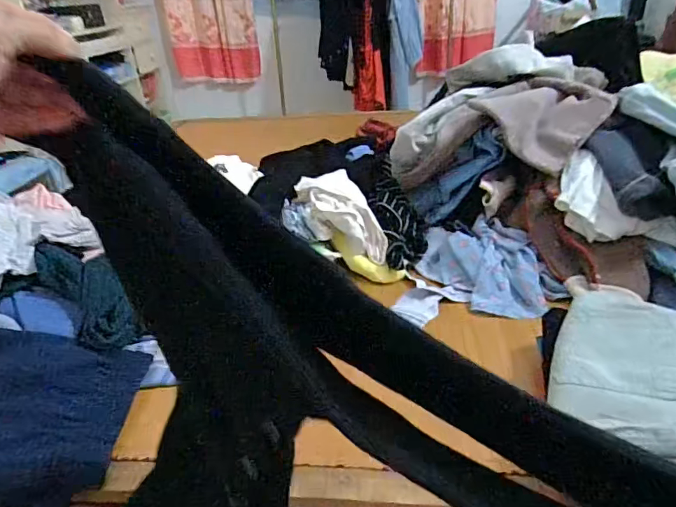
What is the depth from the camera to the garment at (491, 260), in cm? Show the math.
Opposite edges: (426, 239), (568, 295)
True size parallel to the image plane ~ 27.9 cm
Apparent size = sqrt((568 - 426)**2 + (295 - 239)**2) = 153 px
Focal length ~ 470 px
Distance from the camera = focal length * true size / apparent size = 470 * 27.9 / 153 = 85.7 cm
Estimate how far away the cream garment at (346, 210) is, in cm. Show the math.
Opposite edges: (332, 172), (382, 264)
True size parallel to the image plane ~ 20.2 cm
Apparent size = sqrt((382 - 332)**2 + (264 - 172)**2) = 105 px
Distance from the camera = focal length * true size / apparent size = 470 * 20.2 / 105 = 90.4 cm
